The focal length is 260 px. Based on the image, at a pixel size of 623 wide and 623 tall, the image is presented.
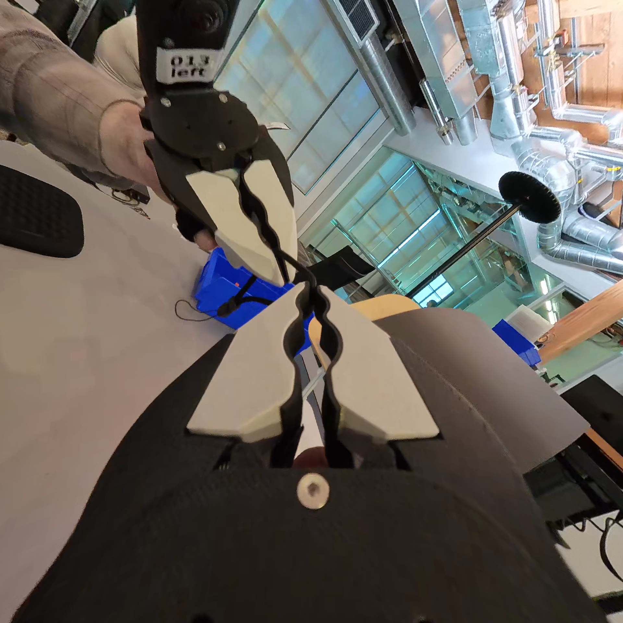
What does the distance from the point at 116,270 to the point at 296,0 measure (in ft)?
17.25

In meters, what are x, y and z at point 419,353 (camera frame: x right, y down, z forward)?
(0.187, 0.073, 0.453)

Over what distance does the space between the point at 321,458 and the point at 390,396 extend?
378mm

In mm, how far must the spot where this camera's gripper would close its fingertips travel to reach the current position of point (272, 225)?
63

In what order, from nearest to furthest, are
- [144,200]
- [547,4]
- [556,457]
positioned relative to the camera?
1. [144,200]
2. [556,457]
3. [547,4]

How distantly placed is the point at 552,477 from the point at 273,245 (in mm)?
2115

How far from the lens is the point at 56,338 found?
1.046 ft

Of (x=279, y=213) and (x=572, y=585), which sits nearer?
(x=572, y=585)

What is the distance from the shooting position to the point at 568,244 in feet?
9.69

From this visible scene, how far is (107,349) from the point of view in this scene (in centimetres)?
35.5

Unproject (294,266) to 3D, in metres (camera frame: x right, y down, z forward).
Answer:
(-0.012, -0.030, 0.176)

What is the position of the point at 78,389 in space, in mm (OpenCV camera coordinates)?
(-267, 89, 300)

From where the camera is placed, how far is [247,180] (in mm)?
186

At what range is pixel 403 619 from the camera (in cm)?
3.7

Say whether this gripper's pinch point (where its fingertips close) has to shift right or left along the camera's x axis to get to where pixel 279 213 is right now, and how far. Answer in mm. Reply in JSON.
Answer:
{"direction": "left", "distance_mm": 23}

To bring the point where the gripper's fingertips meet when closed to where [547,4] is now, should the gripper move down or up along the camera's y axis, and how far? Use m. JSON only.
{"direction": "up", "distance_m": 2.186}

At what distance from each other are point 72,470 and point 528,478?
2118 mm

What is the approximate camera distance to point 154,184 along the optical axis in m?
0.23

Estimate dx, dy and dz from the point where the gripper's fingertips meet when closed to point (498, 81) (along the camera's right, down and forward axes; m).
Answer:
(1.747, -2.133, 2.293)

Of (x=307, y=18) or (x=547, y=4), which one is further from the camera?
(x=307, y=18)

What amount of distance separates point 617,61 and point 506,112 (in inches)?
29.86

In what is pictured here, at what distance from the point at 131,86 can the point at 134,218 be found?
65.80 inches

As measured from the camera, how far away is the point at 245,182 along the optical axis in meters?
0.18

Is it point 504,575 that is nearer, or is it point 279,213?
point 504,575

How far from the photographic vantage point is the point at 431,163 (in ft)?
12.55

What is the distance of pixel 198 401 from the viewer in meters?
0.07

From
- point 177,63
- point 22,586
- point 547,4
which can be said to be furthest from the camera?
point 547,4
